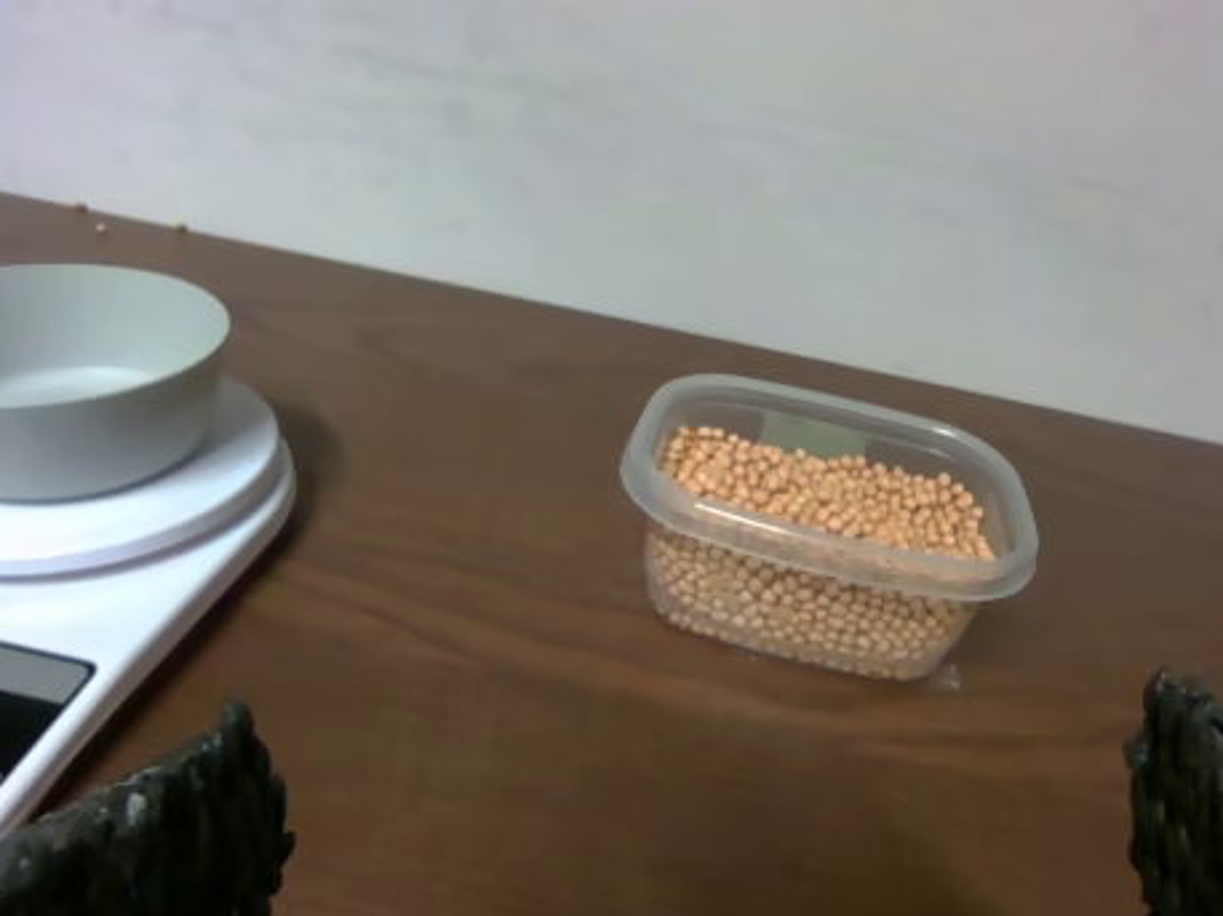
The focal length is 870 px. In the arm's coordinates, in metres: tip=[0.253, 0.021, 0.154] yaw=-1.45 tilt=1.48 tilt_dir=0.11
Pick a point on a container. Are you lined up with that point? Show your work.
Container: pixel (815, 596)
Going straight down, the gripper lands: below the picture
Gap right in the picture ≈ 0.063 m
Gap up in the picture ≈ 0.188 m
Picture right, in the arm's axes = (cos(yaw), sin(yaw)) = (cos(-1.45), sin(-1.45)) = (0.121, -0.993)
Picture up, in the arm's axes = (-sin(yaw), cos(yaw)) = (0.993, 0.121)
Move = gap right * picture right + gap up * picture up = 0.063 * (0.121, -0.993) + 0.188 * (0.993, 0.121) = (0.194, -0.040) m
Goal = tip + move = (0.253, 0.021) + (0.194, -0.040) = (0.447, -0.019) m
Distance to move = sqrt(0.194^2 + (-0.040)^2) = 0.198 m
Lined up (within 0.02 m)? 0.198 >= 0.02, so no
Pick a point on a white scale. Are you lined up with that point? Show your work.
White scale: pixel (20, 604)
Going straight down, the gripper lands: below the picture
Gap right in the picture ≈ -0.199 m
Gap up in the picture ≈ 0.153 m
Picture right, in the arm's axes = (cos(yaw), sin(yaw)) = (cos(-1.45), sin(-1.45)) = (0.121, -0.993)
Picture up, in the arm's axes = (-sin(yaw), cos(yaw)) = (0.993, 0.121)
Move = gap right * picture right + gap up * picture up = -0.199 * (0.121, -0.993) + 0.153 * (0.993, 0.121) = (0.128, 0.216) m
Goal = tip + move = (0.253, 0.021) + (0.128, 0.216) = (0.381, 0.237) m
Distance to move = sqrt(0.128^2 + 0.216^2) = 0.251 m
Lined up (within 0.02 m)? 0.251 >= 0.02, so no
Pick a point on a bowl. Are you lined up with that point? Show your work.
Bowl: pixel (28, 372)
Going straight down, the gripper lands: below the picture
Gap right in the picture ≈ -0.259 m
Gap up in the picture ≈ 0.258 m
Picture right, in the arm's axes = (cos(yaw), sin(yaw)) = (cos(-1.45), sin(-1.45)) = (0.121, -0.993)
Picture up, in the arm's axes = (-sin(yaw), cos(yaw)) = (0.993, 0.121)
Move = gap right * picture right + gap up * picture up = -0.259 * (0.121, -0.993) + 0.258 * (0.993, 0.121) = (0.225, 0.288) m
Goal = tip + move = (0.253, 0.021) + (0.225, 0.288) = (0.478, 0.309) m
Distance to move = sqrt(0.225^2 + 0.288^2) = 0.365 m
Lined up (within 0.02 m)? 0.365 >= 0.02, so no
